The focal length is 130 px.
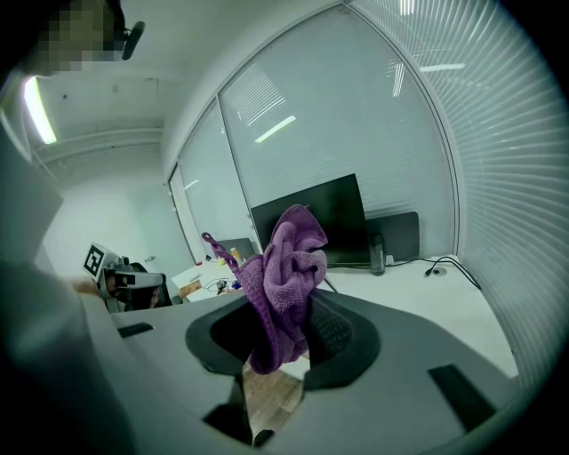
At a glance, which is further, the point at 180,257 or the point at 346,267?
the point at 180,257

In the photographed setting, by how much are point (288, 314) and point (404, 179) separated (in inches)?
28.08

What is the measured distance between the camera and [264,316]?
0.087 m

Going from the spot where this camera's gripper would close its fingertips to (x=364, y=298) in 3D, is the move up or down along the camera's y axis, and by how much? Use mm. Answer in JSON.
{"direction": "down", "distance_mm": 238}

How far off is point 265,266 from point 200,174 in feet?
5.547

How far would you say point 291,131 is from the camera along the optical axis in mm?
692

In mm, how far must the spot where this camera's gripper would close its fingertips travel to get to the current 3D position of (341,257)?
508

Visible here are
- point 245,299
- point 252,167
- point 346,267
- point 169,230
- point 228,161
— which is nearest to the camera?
point 245,299

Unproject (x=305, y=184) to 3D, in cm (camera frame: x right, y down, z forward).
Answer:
(12.1, -22.9, 74.1)

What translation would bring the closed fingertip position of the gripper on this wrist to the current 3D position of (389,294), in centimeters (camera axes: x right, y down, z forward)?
(41.4, 21.8, 29.6)

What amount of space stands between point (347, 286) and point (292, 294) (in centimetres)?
58.1

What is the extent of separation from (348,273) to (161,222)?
3.052 metres

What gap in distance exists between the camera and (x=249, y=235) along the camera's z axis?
1113mm

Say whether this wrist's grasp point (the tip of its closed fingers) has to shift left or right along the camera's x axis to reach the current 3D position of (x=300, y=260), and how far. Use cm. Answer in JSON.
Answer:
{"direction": "right", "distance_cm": 2.0}

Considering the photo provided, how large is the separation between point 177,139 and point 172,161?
1.251ft

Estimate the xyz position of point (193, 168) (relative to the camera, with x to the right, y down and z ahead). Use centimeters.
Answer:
(-114.6, -70.8, 143.1)

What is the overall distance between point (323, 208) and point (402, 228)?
388 mm

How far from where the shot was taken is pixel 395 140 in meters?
0.440

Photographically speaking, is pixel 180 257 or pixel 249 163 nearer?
pixel 249 163

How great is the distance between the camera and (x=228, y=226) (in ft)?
4.116

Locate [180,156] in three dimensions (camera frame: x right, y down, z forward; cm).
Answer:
(-160.0, -104.0, 162.4)

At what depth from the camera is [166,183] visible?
2.163 metres

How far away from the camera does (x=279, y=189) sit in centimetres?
84.3

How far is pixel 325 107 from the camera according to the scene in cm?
55.2

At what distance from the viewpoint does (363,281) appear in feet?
1.764

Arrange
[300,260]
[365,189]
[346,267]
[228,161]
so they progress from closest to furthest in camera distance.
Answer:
1. [300,260]
2. [365,189]
3. [346,267]
4. [228,161]

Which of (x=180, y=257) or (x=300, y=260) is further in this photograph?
(x=180, y=257)
